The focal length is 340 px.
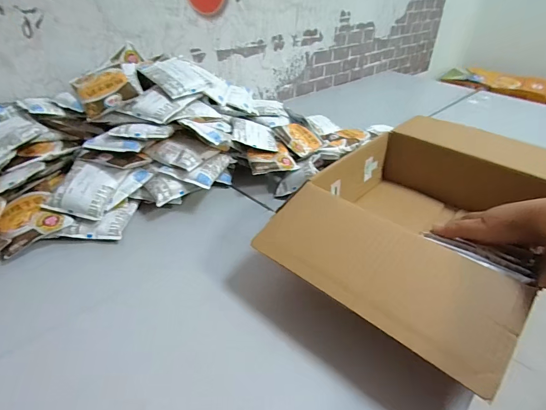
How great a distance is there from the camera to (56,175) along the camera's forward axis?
0.63m

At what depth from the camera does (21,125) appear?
0.58 meters

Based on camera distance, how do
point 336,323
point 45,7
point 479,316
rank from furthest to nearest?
point 45,7
point 336,323
point 479,316

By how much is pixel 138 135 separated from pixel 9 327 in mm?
321

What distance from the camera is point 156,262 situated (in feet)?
1.72

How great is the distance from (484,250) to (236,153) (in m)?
0.48

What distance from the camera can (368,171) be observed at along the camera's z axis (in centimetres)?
66.6

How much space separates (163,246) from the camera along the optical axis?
1.809ft

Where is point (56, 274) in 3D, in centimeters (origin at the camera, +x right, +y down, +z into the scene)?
(-31.2, 10.0, 50.1)

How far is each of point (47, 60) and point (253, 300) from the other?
1.955ft

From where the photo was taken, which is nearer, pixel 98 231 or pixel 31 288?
pixel 31 288

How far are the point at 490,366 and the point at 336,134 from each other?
0.66 metres

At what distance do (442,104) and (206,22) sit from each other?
863 millimetres

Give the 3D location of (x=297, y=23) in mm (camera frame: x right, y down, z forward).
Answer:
(78, -566, 1068)

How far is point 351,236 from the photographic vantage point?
434mm

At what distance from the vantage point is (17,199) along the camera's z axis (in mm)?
574

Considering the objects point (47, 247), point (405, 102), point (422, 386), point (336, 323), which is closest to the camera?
point (422, 386)

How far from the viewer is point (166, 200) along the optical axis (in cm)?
60.4

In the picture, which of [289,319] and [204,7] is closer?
[289,319]

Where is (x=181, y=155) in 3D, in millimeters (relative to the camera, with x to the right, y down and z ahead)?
(-164, -89, 619)

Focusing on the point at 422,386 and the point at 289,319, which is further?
the point at 289,319

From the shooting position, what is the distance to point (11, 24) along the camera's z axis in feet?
1.95

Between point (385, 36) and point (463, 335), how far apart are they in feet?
4.62
